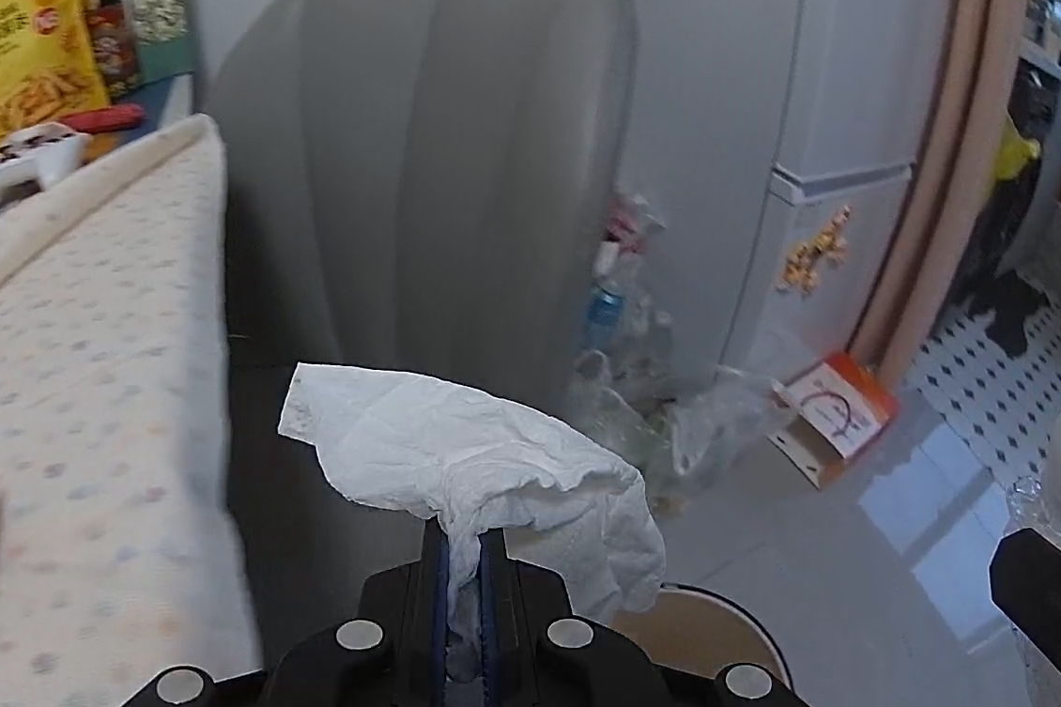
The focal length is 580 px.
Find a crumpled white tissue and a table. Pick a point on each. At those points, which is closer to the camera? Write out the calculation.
Crumpled white tissue: at (484, 468), depth ~ 12.9 cm
Table: at (82, 378), depth ~ 24.0 cm
Compare the depths: 12.9 < 24.0
Answer: crumpled white tissue
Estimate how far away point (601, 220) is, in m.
0.325
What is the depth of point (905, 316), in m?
0.943
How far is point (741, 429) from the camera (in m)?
0.863
